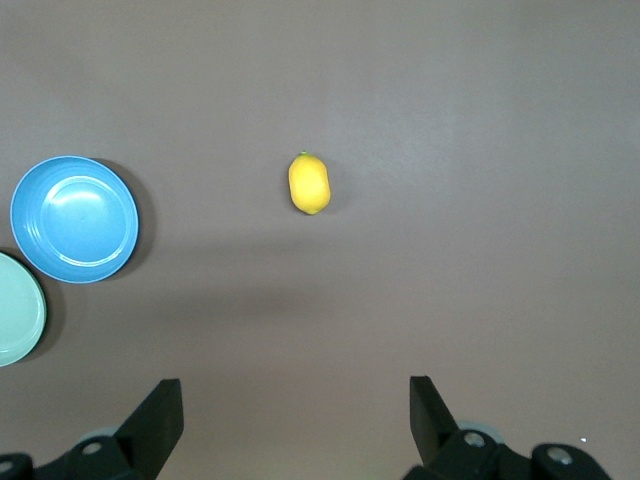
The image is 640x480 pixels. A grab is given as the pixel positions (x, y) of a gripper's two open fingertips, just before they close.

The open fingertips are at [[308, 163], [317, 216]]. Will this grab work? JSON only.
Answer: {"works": false, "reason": "finger_hits_object"}

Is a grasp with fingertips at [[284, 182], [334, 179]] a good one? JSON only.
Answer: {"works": true}

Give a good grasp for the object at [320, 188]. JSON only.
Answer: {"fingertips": [[284, 184], [336, 182]]}

